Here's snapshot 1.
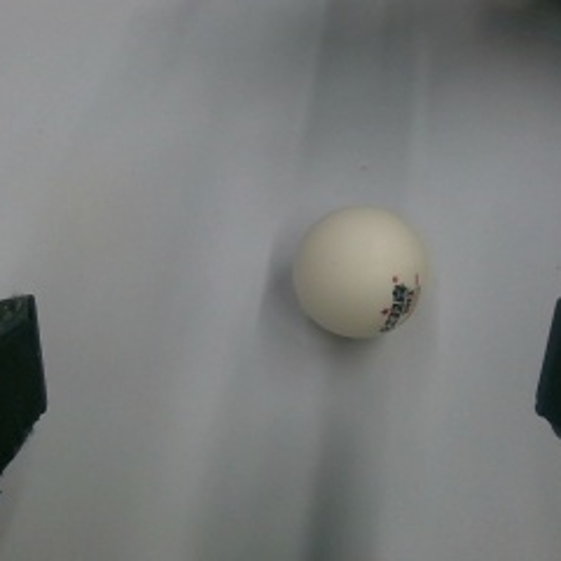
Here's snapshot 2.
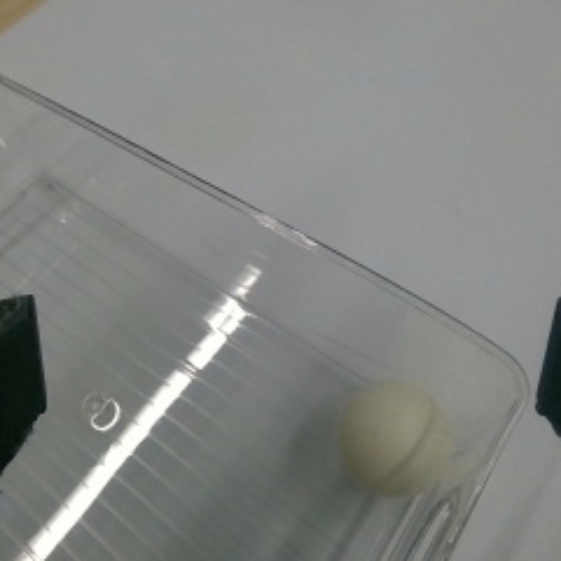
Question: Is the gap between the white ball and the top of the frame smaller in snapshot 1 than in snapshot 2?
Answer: Yes.

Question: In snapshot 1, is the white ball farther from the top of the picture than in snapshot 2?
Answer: No.

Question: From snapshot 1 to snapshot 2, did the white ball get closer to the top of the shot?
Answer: No.

